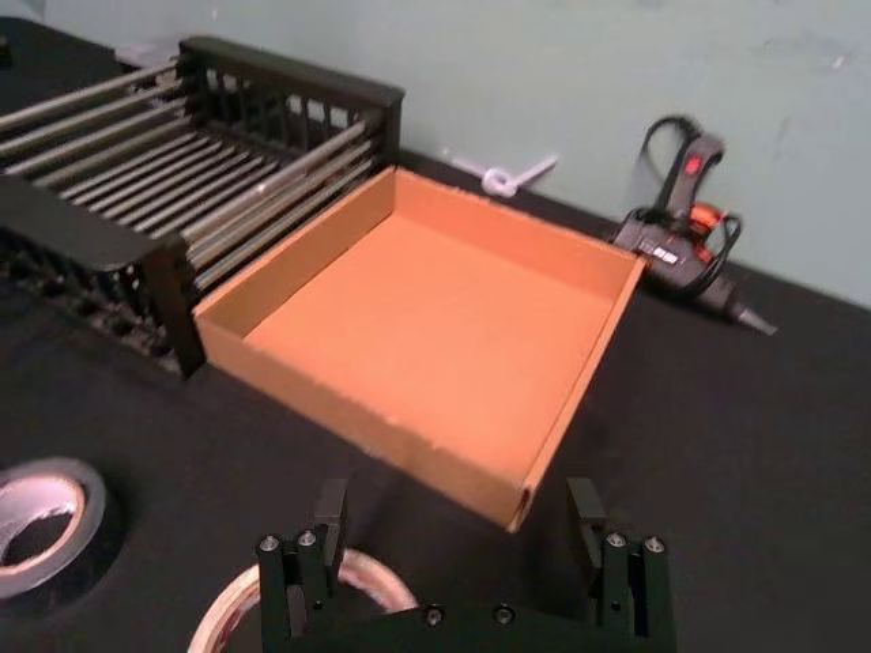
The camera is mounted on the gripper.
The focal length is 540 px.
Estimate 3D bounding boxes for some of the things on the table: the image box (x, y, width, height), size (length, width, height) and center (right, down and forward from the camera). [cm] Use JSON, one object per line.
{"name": "orange cardboard box", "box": [196, 169, 446, 362], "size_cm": [20.2, 20.0, 3.7], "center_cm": [0.1, -1.1, 33.1]}

